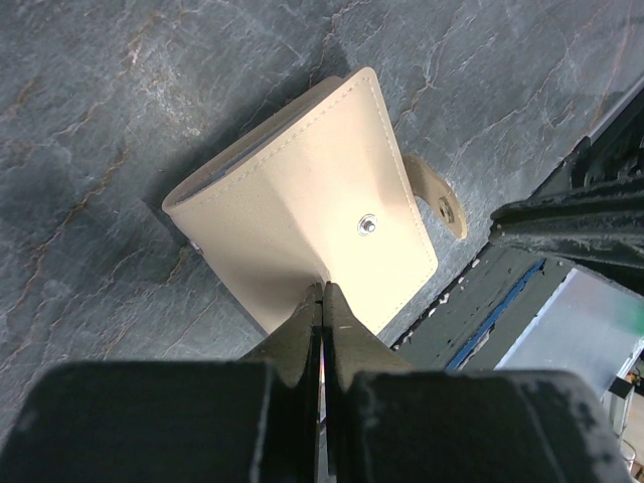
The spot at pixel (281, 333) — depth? 9.7 cm
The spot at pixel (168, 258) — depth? 12.6 cm
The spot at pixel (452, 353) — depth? 26.5 cm
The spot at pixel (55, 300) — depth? 11.0 cm
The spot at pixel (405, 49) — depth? 15.8 cm
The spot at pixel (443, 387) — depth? 3.3 cm
